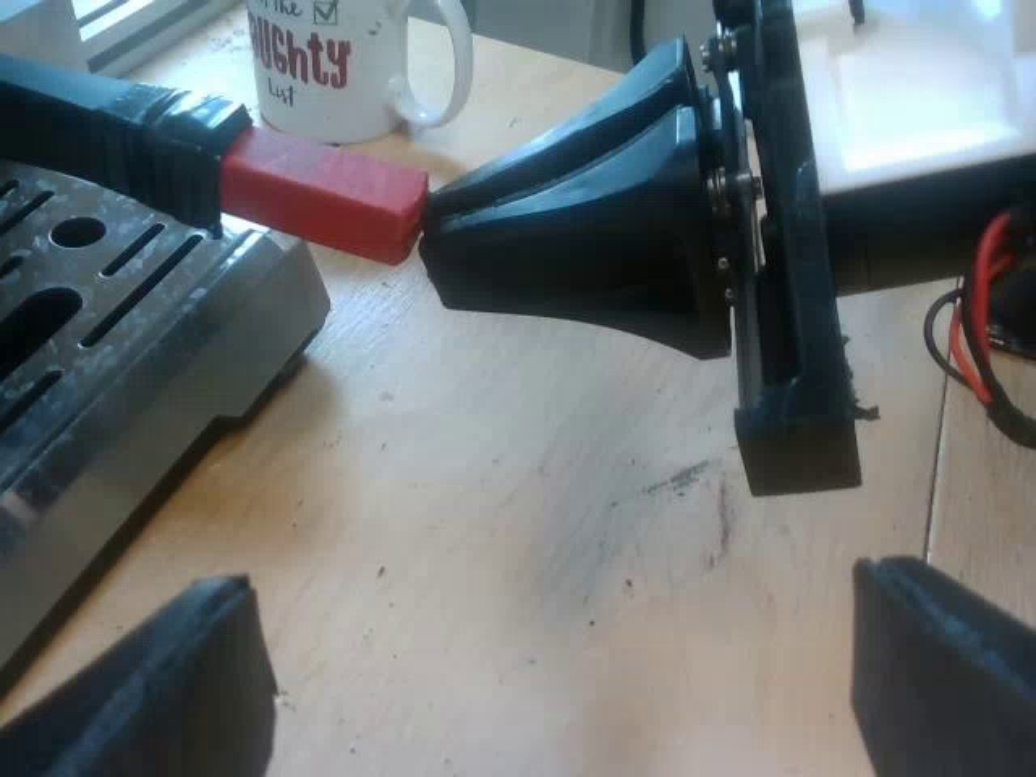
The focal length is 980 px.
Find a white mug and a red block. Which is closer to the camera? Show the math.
White mug: at (348, 65), depth ≈ 48.8 cm
Red block: at (324, 195), depth ≈ 22.7 cm
Comparison: 22.7 < 48.8
Closer: red block
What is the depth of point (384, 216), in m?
0.227
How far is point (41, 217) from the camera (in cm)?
35.9
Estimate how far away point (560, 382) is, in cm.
40.8
